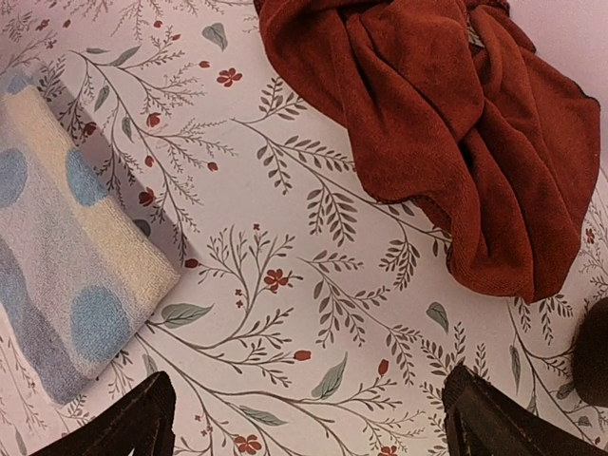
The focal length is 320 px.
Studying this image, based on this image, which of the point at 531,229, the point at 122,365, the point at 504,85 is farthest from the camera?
the point at 504,85

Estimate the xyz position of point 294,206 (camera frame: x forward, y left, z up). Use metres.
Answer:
(0.194, 0.006, 0.012)

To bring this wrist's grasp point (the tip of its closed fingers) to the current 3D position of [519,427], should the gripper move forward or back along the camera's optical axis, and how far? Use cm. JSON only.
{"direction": "back", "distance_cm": 4.0}

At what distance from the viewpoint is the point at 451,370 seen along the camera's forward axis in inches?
7.21

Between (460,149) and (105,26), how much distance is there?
306 millimetres

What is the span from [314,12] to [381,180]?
13.7 cm

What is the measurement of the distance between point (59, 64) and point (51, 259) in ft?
0.567

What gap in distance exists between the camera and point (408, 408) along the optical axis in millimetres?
177

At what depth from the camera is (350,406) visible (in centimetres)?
17.5

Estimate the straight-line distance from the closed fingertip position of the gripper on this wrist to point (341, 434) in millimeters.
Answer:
111

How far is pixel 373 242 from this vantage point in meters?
0.194

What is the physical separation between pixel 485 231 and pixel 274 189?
14.0 cm

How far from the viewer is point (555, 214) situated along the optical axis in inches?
7.07

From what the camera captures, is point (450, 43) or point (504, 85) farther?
point (504, 85)

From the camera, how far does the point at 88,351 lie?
154mm

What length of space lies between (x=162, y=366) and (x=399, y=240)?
165 mm

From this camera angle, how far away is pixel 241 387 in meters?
0.172

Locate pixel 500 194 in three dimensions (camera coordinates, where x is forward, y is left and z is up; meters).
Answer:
(0.182, -0.125, 0.020)

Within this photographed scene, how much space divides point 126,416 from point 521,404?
254 millimetres

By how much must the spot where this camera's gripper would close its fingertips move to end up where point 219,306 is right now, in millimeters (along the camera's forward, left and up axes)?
(87, 51, 6)

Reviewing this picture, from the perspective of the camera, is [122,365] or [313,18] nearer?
[122,365]

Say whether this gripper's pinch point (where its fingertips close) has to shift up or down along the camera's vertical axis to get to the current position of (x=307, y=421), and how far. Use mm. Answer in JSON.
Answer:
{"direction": "down", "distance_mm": 65}

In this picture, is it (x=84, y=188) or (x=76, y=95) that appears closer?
(x=84, y=188)

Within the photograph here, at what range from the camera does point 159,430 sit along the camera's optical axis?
0.079m

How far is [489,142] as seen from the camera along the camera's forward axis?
193mm

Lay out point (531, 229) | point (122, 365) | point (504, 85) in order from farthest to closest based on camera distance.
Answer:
point (504, 85), point (531, 229), point (122, 365)

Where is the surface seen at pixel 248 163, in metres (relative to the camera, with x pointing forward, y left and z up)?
(0.197, 0.035, 0.038)
